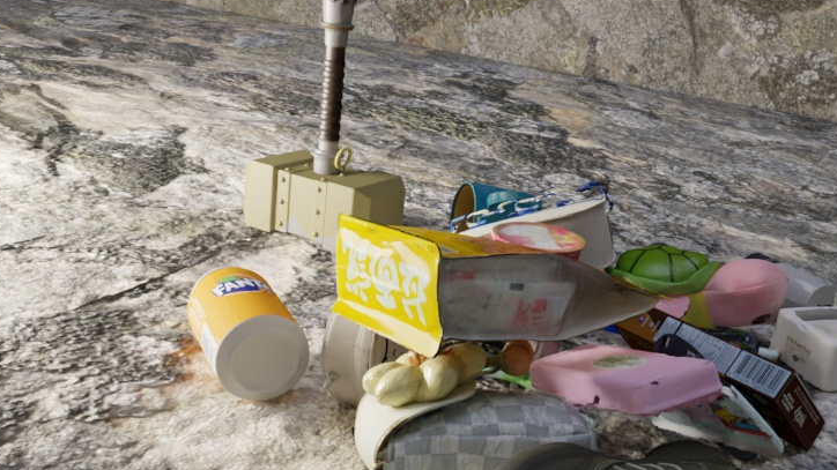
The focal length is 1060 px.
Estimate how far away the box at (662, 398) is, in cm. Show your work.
Edge pixels: (532, 365), (783, 443)
Real span ≈ 20.9 cm
Span in pixels = √((783 − 532)² + (443 − 365)²) = 263 px
Depth = focal length × real span / span in pixels = 1060 × 20.9 / 263 = 84.2 cm
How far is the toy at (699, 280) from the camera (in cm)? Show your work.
Edge pixels: (609, 272), (787, 295)
Real span ≈ 20.2 cm
Span in pixels = √((787 − 609)² + (295 − 272)²) = 179 px
Depth = focal length × real span / span in pixels = 1060 × 20.2 / 179 = 119.6 cm
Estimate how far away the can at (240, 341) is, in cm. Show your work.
Edge pixels: (205, 274), (286, 392)
Real span ≈ 12.6 cm
Span in pixels = √((286 − 205)² + (392 − 274)²) = 143 px
Depth = focal length × real span / span in pixels = 1060 × 12.6 / 143 = 93.4 cm
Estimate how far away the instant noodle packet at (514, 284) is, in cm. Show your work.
Edge pixels: (336, 258), (652, 307)
Real span ≈ 24.8 cm
Span in pixels = √((652 − 336)² + (307 − 258)²) = 320 px
Depth = focal length × real span / span in pixels = 1060 × 24.8 / 320 = 82.2 cm
